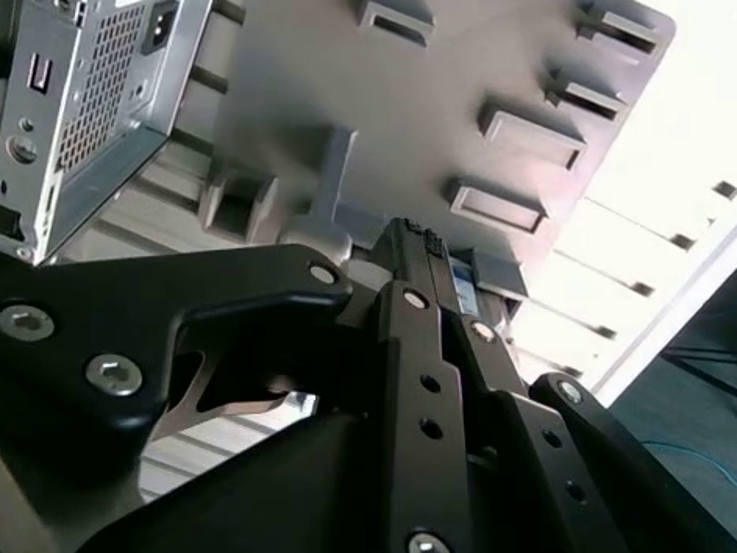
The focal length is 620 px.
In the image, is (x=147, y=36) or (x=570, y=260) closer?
(x=147, y=36)

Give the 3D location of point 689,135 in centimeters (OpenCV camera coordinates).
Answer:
(18.7, -8.2, 36.1)

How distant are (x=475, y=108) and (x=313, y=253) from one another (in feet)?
0.837

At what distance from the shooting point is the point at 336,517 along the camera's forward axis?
0.072 metres

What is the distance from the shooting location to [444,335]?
5.00 inches

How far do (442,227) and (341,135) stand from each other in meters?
0.086

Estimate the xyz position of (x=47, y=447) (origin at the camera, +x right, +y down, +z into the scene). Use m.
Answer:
(-0.037, 0.020, 0.070)

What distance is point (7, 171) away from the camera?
0.201 meters

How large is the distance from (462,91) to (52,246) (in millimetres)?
225

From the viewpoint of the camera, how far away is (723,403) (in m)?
1.469

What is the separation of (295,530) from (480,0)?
1.030 feet

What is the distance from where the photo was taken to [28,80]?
0.186 m

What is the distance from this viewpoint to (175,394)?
0.317ft

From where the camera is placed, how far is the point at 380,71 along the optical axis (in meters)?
0.343

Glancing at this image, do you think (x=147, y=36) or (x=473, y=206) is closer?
(x=147, y=36)

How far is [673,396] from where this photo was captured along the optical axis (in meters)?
1.467

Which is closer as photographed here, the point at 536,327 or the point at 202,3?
the point at 202,3

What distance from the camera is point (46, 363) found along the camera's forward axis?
7.1 centimetres

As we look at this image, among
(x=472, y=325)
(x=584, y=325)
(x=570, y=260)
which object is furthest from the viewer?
(x=584, y=325)

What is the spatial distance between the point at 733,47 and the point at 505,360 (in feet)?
1.008

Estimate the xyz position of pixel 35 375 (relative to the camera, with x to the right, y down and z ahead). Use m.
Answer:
(-0.037, 0.011, 0.068)

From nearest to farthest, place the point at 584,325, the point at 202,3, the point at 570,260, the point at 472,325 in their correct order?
the point at 472,325 → the point at 202,3 → the point at 570,260 → the point at 584,325

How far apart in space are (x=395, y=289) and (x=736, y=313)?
4.806 ft
